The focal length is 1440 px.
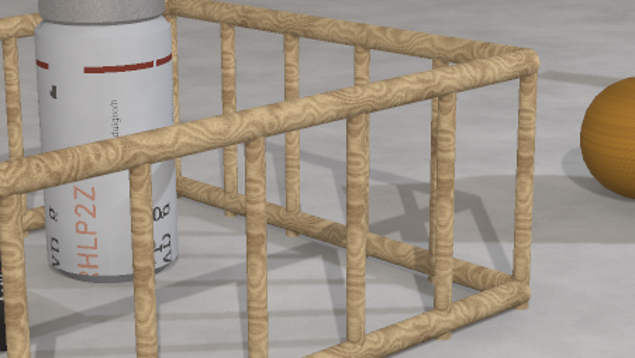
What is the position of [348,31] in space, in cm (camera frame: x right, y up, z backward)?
(1.5, 7.0, -69.1)

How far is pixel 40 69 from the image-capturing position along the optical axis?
666 mm

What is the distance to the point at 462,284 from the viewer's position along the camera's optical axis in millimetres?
671

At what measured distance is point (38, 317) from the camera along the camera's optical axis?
64.0 centimetres

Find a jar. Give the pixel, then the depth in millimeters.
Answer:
(99, 99), 653 millimeters

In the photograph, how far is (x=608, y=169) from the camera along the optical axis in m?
0.795

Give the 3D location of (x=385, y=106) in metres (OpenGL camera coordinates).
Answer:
(0.026, 0.028, -0.559)

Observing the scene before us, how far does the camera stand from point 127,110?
0.658 meters

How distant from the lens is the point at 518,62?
61.1 centimetres

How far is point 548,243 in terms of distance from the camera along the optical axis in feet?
2.437

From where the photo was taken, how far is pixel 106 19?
0.647m
